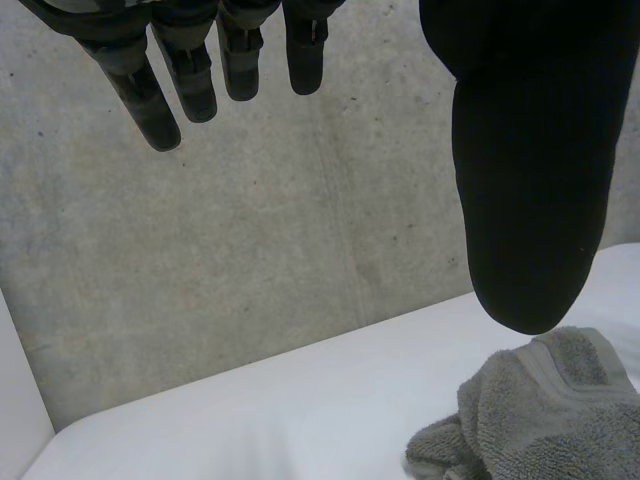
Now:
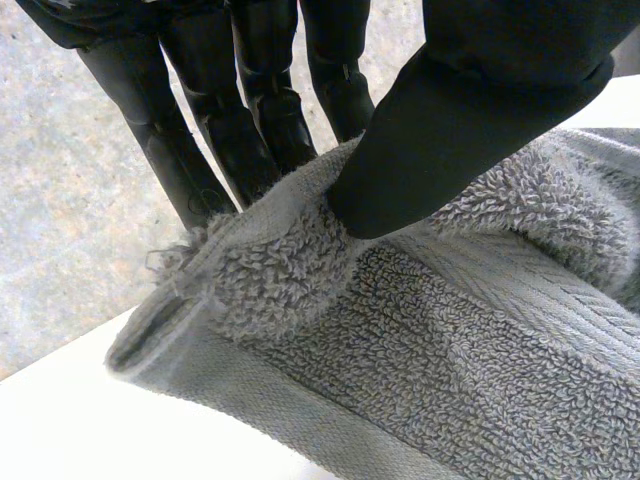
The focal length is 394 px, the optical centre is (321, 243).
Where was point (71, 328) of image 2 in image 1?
[162, 381]
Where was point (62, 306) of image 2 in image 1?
[160, 362]
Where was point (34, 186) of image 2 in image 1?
[167, 267]
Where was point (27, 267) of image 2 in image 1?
[146, 326]
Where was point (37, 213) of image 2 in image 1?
[163, 287]
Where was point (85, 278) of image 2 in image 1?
[182, 343]
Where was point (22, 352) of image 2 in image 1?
[124, 391]
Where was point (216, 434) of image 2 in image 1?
out of view
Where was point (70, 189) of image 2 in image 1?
[190, 273]
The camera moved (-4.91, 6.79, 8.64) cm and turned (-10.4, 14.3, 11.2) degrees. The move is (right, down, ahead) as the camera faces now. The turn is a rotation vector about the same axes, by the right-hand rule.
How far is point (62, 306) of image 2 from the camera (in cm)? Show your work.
In image 1: (160, 362)
Lens distortion: small
Corrected for the turn = (160, 362) rotated by (10.4, -14.3, -11.2) degrees = (65, 339)
Parallax in y = 339 - 306 = 33 px
Pixels from centre = 339 - 243 = 96 px
Depth = (focal length * move down - pixels from centre * move ahead) / parallax = (394 * 6.79 - 96 * 8.64) / 33 = (2675.26 - 829.44) / 33 = 1845.82 / 33 = 55.9 cm
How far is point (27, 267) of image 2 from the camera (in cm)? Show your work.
In image 1: (146, 326)
Lens distortion: small
Corrected for the turn = (146, 326) rotated by (10.4, -14.3, -11.2) degrees = (36, 307)
Parallax in y = 307 - 267 = 40 px
Pixels from centre = 307 - 243 = 64 px
Depth = (focal length * move down - pixels from centre * move ahead) / parallax = (394 * 6.79 - 64 * 8.64) / 40 = (2675.26 - 552.96) / 40 = 2122.3 / 40 = 53.1 cm
